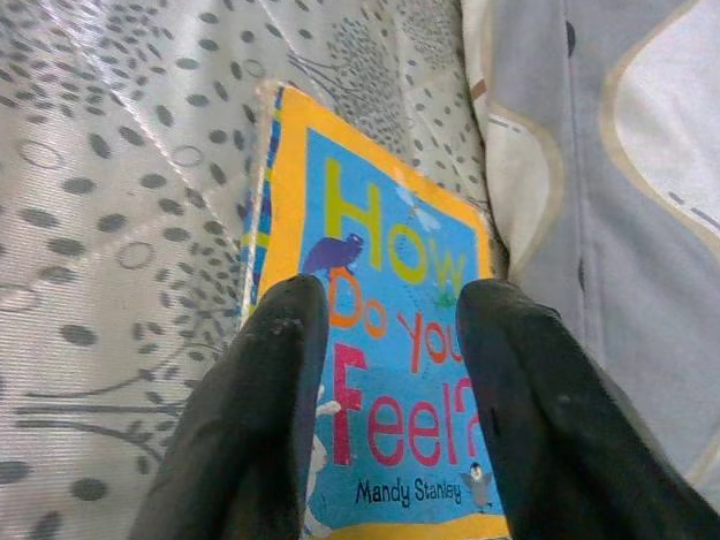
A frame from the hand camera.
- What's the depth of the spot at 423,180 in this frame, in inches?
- About 10.3in
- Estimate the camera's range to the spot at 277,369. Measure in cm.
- About 6.5cm
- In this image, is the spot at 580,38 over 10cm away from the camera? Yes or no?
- Yes
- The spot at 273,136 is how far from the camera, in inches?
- About 7.5in
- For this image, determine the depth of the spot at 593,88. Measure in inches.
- About 10.8in
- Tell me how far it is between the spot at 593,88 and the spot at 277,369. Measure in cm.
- About 28.4cm
